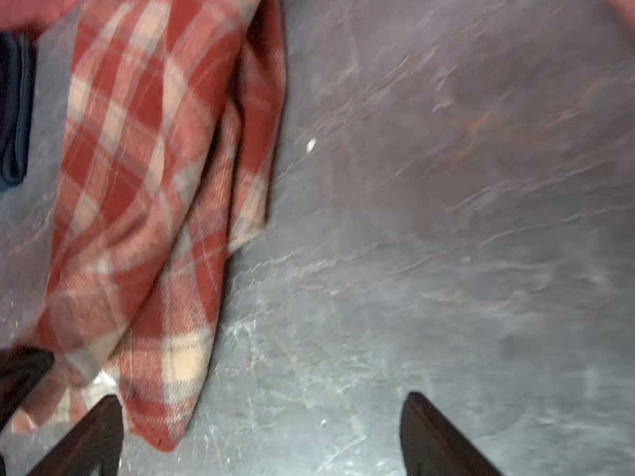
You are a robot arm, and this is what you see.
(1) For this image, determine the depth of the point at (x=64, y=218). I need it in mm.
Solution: About 325 mm.
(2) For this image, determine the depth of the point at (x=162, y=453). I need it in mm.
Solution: About 263 mm.
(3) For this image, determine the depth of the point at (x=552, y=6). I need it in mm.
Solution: About 190 mm.
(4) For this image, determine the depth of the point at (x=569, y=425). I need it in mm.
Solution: About 173 mm.
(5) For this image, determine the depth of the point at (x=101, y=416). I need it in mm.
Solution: About 81 mm.
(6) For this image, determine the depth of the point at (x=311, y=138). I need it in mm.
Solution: About 239 mm.
